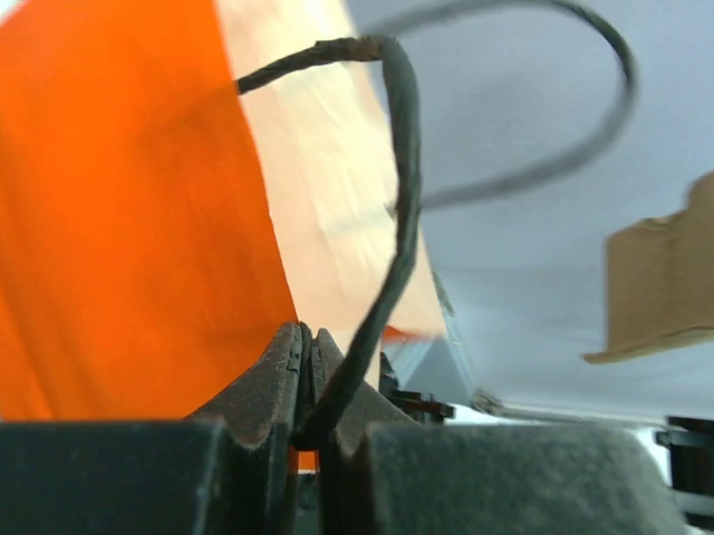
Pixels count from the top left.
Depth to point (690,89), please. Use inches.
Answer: 19.7 inches
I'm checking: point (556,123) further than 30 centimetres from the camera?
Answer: Yes
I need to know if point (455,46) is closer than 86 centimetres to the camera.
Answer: Yes
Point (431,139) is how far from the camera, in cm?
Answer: 66.7 centimetres
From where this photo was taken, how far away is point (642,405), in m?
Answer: 0.747 metres
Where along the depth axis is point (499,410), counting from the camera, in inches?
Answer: 35.4 inches
